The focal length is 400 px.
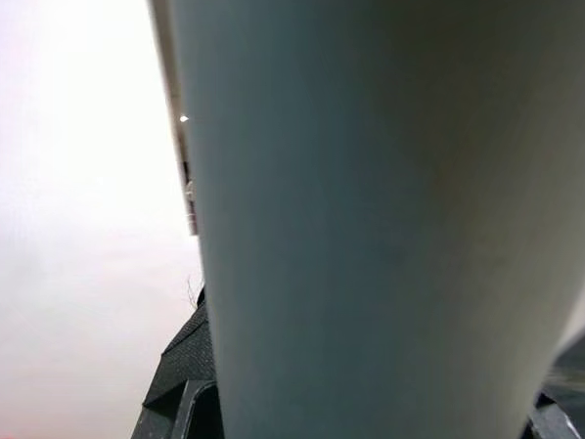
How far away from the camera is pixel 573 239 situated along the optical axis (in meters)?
0.041

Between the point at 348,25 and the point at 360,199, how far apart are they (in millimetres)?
15

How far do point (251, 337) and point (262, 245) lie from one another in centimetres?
1.6

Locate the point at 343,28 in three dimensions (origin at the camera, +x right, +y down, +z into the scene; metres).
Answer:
(0.004, -0.016, 0.033)

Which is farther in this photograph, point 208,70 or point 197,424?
point 197,424

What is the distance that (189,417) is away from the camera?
0.061 metres

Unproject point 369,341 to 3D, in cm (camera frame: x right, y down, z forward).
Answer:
(0.9, 1.5, 4.7)

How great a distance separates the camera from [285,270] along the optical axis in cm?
4.4

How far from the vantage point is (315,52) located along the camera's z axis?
0.109ft

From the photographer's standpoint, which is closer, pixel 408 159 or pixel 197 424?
pixel 408 159

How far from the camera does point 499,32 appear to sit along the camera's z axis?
3.2 cm

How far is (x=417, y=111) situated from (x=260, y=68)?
0.014 m

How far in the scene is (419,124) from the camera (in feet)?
0.112

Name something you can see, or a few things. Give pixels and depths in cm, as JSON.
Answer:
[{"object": "leg", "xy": [369, 225], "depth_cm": 3.9}]

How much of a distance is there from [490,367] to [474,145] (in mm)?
33

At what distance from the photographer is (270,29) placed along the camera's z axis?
0.109 feet

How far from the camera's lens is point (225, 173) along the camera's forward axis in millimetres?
42
